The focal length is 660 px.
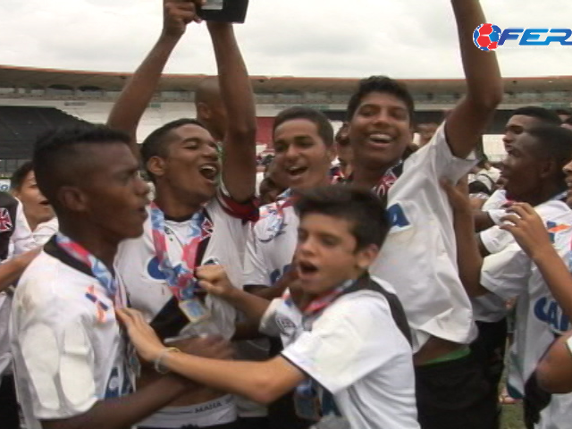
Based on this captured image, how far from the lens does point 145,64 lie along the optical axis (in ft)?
8.43

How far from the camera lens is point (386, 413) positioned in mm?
1896

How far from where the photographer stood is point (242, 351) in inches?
110

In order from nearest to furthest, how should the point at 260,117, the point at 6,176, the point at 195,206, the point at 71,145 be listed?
the point at 71,145, the point at 195,206, the point at 6,176, the point at 260,117

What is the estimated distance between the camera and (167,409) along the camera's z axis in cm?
235

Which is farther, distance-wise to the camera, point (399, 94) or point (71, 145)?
point (399, 94)

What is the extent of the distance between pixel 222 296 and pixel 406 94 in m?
1.13

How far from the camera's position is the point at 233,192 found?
258 centimetres

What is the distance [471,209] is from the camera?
105 inches

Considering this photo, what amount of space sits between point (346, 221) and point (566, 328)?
1.12 meters

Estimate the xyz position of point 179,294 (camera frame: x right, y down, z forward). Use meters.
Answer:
(-0.38, 0.29, 2.37)

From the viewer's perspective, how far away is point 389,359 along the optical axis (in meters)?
1.86

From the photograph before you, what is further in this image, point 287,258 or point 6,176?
point 6,176

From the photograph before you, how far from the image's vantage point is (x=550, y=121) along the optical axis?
387cm

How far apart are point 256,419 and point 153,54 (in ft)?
4.92

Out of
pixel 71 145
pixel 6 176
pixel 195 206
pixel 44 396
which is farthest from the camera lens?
pixel 6 176

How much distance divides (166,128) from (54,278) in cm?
107

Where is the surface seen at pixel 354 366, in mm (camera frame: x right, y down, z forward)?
(184, 410, 1785)

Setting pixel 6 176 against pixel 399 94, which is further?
pixel 6 176

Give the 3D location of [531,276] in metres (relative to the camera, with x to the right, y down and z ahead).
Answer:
(1.03, 0.26, 2.78)

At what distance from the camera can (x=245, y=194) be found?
260 cm

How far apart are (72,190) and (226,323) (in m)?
0.82

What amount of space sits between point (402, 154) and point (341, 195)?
81 centimetres
